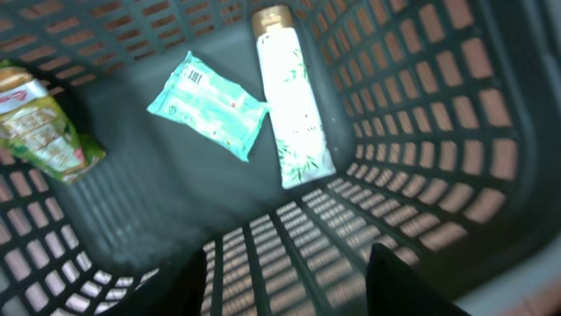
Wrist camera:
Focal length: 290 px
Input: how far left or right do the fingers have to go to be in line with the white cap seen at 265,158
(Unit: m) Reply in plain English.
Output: I can't tell, because I don't see any white cap.
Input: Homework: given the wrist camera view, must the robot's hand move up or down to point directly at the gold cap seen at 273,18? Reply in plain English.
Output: Up from the camera's view.
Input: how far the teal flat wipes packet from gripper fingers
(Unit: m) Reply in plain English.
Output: Approximately 0.27 metres.
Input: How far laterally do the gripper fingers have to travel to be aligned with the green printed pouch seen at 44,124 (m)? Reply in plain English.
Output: Approximately 0.21 metres left.
